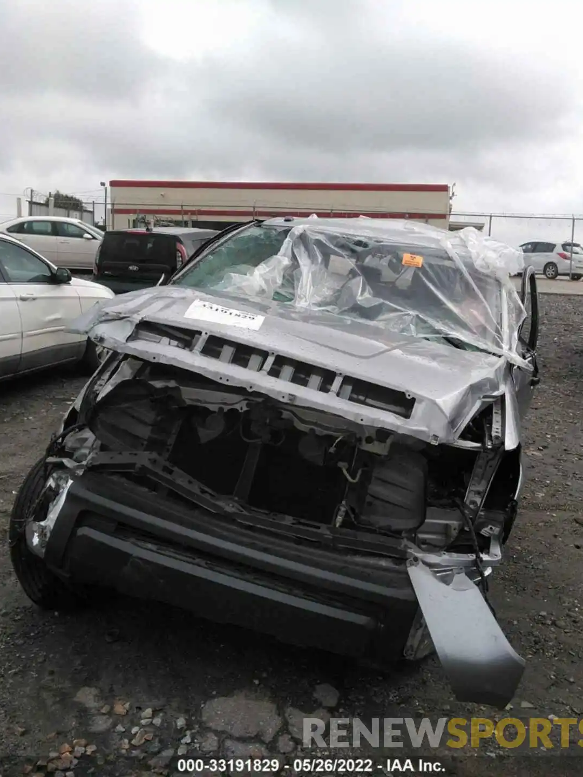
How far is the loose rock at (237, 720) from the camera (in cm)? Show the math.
Opposite edges: (206, 702), (280, 727)
Physical size ≈ 28.7 cm
Size in pixels = √((280 − 206)² + (727 − 702)²) = 78 px
Focal length ≈ 750 px
Distance = focal length × physical size ÷ size in pixels = 750 × 28.7 ÷ 78 = 276.0 cm
